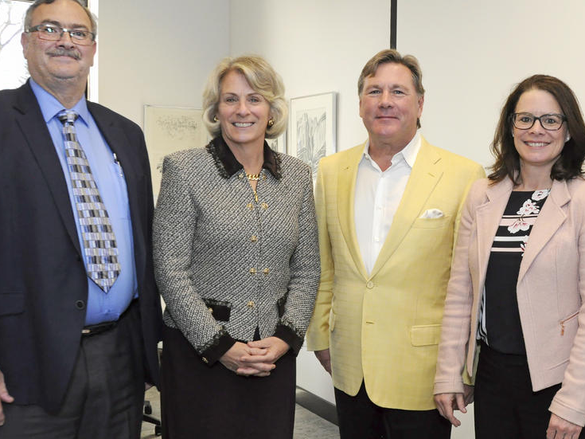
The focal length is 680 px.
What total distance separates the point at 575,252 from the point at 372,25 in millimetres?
2689

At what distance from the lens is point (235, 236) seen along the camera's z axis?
207 cm

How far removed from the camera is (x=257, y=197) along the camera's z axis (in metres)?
2.14

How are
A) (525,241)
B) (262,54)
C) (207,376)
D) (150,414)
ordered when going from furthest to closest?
(262,54) → (150,414) → (207,376) → (525,241)

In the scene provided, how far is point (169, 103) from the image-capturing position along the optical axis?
5.86m

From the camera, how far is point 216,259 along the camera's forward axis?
2.08 m

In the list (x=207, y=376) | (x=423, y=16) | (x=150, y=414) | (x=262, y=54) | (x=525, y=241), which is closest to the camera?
(x=525, y=241)

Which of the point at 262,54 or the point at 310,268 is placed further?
the point at 262,54

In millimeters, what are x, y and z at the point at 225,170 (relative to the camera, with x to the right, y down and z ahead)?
(-203, -151, 2125)

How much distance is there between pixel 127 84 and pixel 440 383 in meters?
4.43

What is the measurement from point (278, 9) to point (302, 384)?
2.82 m

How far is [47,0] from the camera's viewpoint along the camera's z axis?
6.58 feet

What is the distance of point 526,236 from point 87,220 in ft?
3.92

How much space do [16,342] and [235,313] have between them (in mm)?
595

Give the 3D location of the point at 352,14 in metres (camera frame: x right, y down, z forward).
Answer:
(0.38, -1.28, 4.29)

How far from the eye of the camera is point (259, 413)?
212 centimetres

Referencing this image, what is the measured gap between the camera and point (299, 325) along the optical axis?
2115mm

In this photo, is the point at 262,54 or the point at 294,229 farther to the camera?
the point at 262,54

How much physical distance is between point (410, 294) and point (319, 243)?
0.38 meters

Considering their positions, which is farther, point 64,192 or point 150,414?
point 150,414

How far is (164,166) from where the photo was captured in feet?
6.96

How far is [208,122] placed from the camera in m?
2.24

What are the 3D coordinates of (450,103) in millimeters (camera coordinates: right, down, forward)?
(806, -595, 3444)
